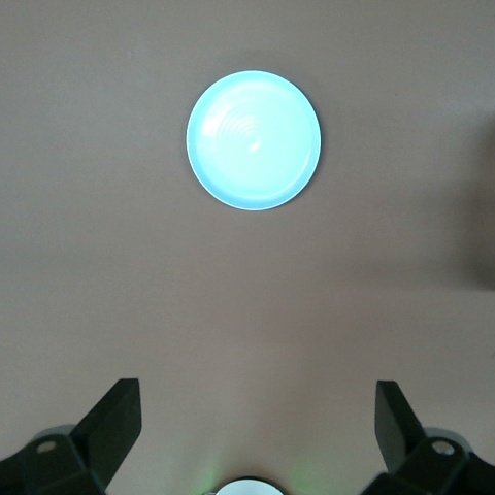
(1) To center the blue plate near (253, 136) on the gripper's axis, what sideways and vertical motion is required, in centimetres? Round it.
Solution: Left by 3 cm; up by 19 cm.
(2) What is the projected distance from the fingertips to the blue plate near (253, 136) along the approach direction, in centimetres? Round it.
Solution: 41 cm.
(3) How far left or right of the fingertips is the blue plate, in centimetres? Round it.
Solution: Left by 3 cm.
